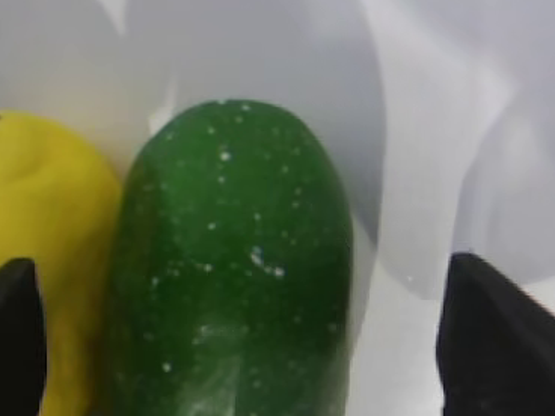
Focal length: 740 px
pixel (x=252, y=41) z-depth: 5.2 inches
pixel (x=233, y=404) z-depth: 4.6 inches
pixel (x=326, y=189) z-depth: 4.6 inches
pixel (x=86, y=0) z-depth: 5.7 inches
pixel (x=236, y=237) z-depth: 4.3 inches
